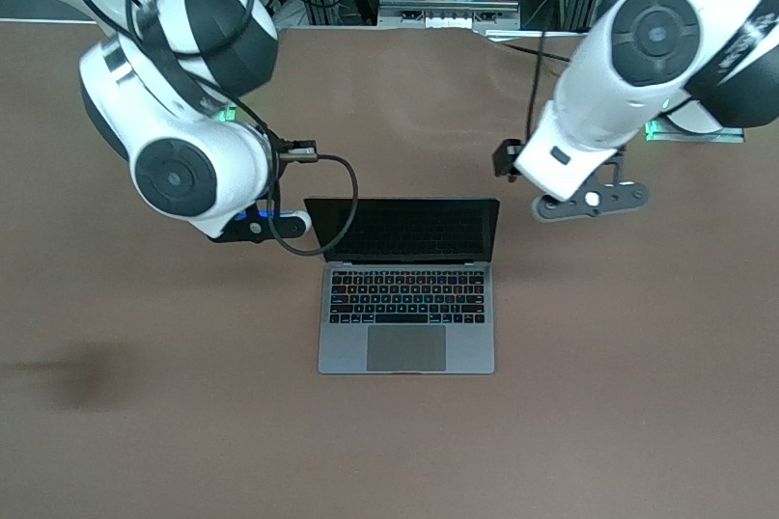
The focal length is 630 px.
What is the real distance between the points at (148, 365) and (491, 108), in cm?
80.7
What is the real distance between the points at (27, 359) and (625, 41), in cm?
109.4
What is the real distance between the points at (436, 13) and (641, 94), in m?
1.919
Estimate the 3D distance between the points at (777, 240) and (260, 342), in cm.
96.9
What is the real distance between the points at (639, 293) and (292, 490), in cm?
69.8
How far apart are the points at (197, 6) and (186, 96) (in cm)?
7.4
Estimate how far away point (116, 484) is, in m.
1.031
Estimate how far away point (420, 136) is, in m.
1.233
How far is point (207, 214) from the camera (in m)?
0.561
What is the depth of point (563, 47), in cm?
131.5
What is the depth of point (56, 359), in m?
1.101
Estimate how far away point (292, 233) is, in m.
0.733
